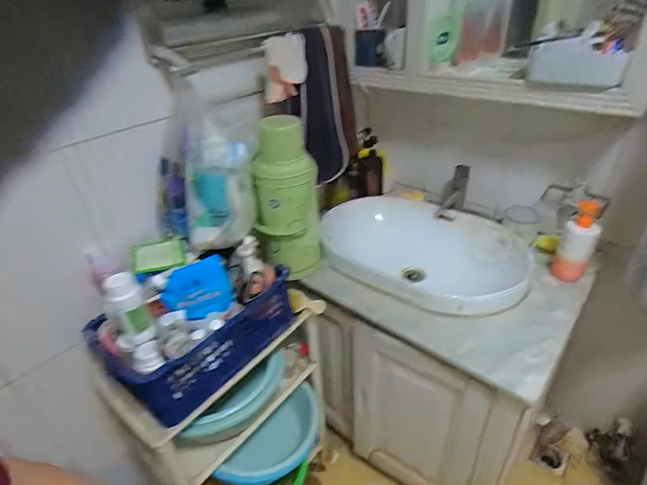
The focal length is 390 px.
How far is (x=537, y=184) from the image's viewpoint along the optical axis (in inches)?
44.74

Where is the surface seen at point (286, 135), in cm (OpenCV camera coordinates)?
(-8.7, -25.0, 90.4)

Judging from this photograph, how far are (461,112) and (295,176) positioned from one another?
75.2 centimetres

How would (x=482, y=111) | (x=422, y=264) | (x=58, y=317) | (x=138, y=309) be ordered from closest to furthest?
(x=138, y=309)
(x=58, y=317)
(x=422, y=264)
(x=482, y=111)

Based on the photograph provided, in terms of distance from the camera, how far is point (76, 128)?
2.548ft

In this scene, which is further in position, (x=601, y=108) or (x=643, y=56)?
(x=601, y=108)

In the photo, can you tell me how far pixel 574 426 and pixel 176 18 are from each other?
1725 millimetres

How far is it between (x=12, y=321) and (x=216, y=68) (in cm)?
69.7

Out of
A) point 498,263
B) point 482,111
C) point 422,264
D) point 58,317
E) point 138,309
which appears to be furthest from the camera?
point 482,111

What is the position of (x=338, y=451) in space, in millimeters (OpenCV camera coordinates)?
(54, 746, 1381)

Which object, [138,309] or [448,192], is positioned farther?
[448,192]

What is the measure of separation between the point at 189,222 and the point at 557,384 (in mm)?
1387

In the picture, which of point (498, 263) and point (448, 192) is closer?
point (498, 263)

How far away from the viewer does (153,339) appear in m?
0.711

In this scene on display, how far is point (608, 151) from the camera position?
972 millimetres

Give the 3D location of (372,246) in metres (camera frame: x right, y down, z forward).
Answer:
(0.154, 0.012, 1.219)

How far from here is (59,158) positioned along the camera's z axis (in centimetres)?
79.0

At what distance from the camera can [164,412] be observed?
733 mm

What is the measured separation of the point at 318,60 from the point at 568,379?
4.431 ft

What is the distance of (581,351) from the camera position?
4.373 feet

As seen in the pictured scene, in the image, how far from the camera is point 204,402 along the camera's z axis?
76.0 centimetres

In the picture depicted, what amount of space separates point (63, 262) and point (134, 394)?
0.297 m

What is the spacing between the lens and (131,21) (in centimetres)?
76.9
